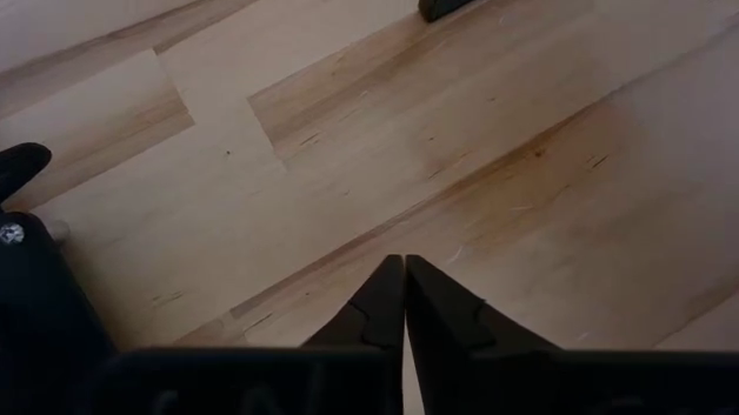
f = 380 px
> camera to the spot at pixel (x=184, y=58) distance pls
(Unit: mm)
197
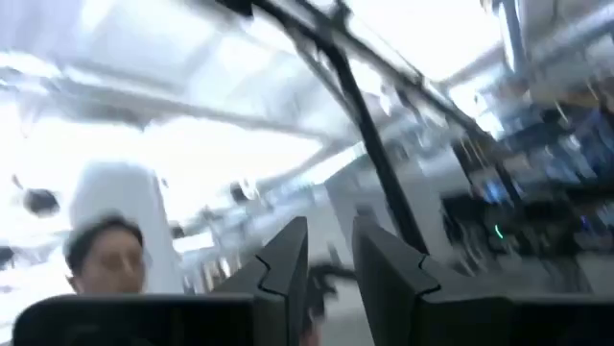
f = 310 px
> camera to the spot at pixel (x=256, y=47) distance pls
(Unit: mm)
2713
